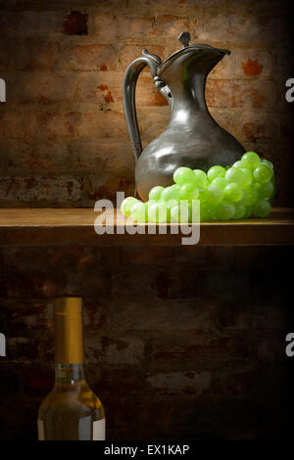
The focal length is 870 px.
Operator: Estimate the distance that separates the jug handle at pixel (131, 95) and the jug lid at pixel (189, 49). Roughly is fine.
Robot: ~0.14 meters
Operator: Estimate the distance that separates the pewter jug at pixel (185, 116) and the bunch of green grapes at pixel (211, 193). Roughly is fine.
Robot: ~0.16 meters
Operator: the pewter jug how wide
Roughly is fine.
Robot: 0.15 meters
